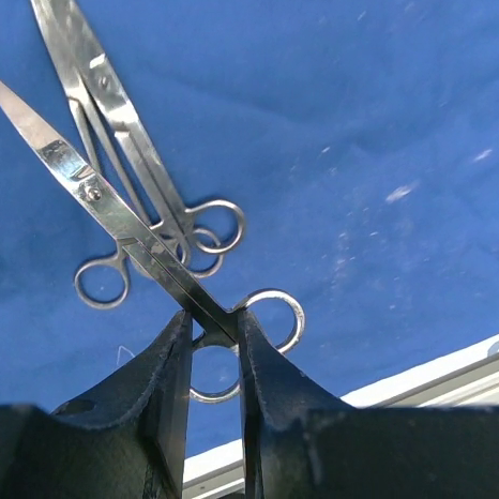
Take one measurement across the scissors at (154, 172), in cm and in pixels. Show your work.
Actual size ≈ 11.4 cm
Edge pixels: (39, 26), (222, 258)
Size in pixels = √((222 − 39)² + (258 − 26)²) = 295 px
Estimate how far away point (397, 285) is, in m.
0.233
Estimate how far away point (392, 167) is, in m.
0.192
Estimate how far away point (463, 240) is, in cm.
22.7
